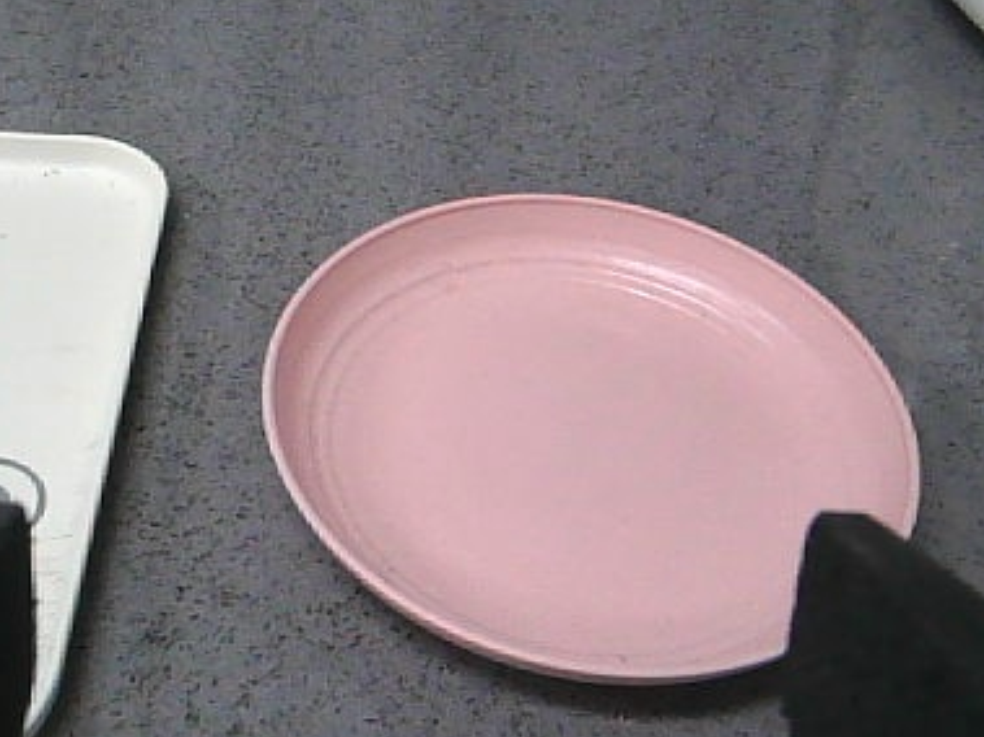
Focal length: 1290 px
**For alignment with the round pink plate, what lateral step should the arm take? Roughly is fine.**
right 5 centimeters

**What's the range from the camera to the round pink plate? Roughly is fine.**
about 41 centimeters

